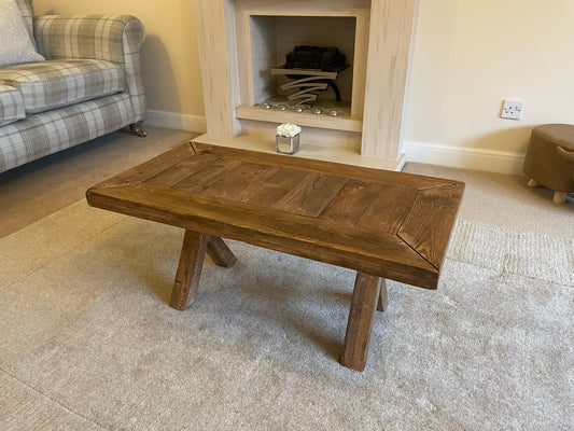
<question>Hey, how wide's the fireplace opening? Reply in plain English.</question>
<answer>The breadth of the fireplace opening is about 53 cm.</answer>
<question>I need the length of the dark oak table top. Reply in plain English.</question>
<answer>The real-world length of the dark oak table top comes to approximately 98 cm.</answer>
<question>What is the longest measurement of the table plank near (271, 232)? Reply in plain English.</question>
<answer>In the real world, the longest dimension of the table plank near (271, 232) is about 90 cm.</answer>
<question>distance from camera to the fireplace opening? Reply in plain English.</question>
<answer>The distance between the lens and the fireplace opening is 313 cm.</answer>
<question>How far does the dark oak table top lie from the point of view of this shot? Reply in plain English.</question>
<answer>In this image, the depth of the dark oak table top is roughly 165 cm.</answer>
